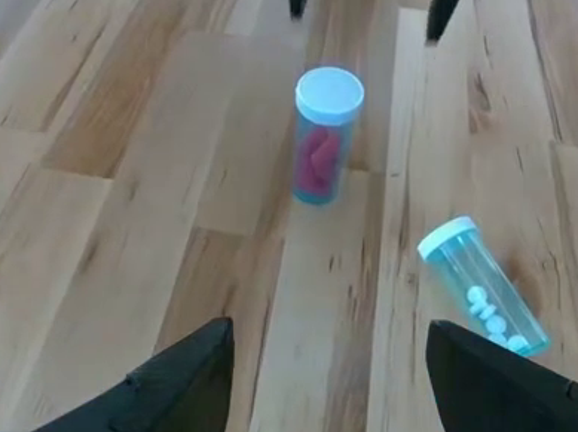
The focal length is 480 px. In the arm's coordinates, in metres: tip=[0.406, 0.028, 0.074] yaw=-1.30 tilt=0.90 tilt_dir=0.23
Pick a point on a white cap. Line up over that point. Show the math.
White cap: pixel (459, 226)
Spot straight below the gripper: (311, 427)
Error right in the picture ≈ 0.061 m
Error up in the picture ≈ 0.077 m
Picture right, in the arm's axes = (cos(yaw), sin(yaw)) = (cos(-1.30), sin(-1.30)) = (0.267, -0.964)
Picture up, in the arm's axes = (-sin(yaw), cos(yaw)) = (0.964, 0.267)
Move = error right × picture right + error up × picture up = 0.061 × (0.267, -0.964) + 0.077 × (0.964, 0.267) = (0.091, -0.038) m
Target = tip + move = (0.406, 0.028) + (0.091, -0.038) = (0.497, -0.010) m
Distance to move = √(0.091² + (-0.038)²) = 0.099 m
Lined up before moving (within 0.02 m)? 0.099 ≥ 0.02, so no
